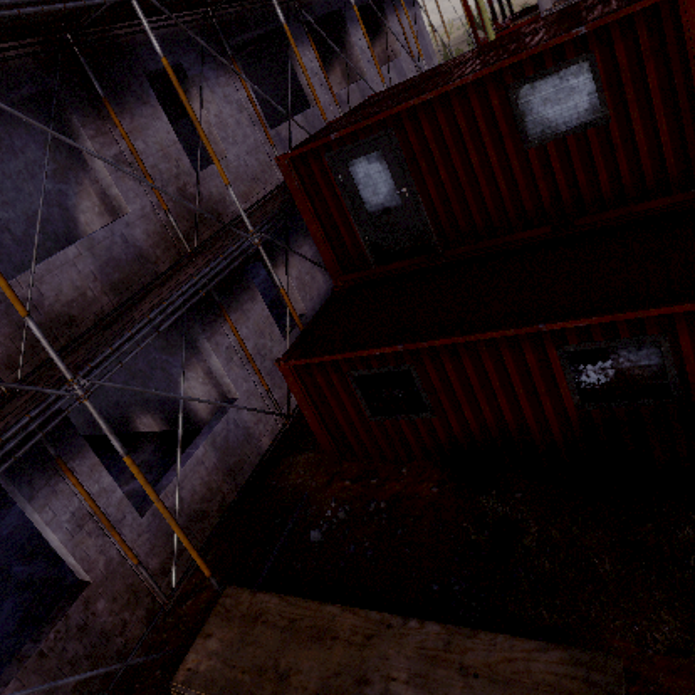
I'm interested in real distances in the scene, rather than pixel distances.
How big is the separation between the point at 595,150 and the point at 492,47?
11.4 feet

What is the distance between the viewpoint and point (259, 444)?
10723mm

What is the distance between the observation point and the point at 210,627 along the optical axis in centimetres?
645

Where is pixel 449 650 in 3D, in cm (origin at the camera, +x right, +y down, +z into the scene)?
(88, 270, 521)

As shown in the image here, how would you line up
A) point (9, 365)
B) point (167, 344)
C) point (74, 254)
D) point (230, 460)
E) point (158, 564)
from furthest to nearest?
point (167, 344) > point (230, 460) > point (158, 564) > point (74, 254) > point (9, 365)

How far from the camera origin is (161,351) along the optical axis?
11.2m

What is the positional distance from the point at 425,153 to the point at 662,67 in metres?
3.07

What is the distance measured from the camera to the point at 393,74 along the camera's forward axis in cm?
1942

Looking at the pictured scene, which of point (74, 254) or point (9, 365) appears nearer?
point (9, 365)

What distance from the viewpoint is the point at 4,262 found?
1151 centimetres

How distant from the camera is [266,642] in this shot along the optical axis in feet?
19.7

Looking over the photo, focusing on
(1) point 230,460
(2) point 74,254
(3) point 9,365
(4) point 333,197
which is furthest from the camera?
(1) point 230,460

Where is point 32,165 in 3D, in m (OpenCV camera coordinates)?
(-5.97, -3.46, 9.40)

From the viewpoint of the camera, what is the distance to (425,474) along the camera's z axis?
8.25 metres

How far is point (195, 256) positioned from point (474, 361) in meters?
5.07

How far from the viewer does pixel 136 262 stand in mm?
8644

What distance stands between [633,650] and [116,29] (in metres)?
11.1

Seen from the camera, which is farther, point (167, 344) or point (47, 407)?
point (167, 344)

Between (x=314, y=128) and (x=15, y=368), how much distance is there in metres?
10.2

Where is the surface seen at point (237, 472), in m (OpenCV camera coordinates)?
(-2.09, 2.30, 10.12)

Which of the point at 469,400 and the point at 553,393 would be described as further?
the point at 469,400

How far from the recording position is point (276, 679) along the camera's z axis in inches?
221

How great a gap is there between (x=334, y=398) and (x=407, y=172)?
3.74 metres
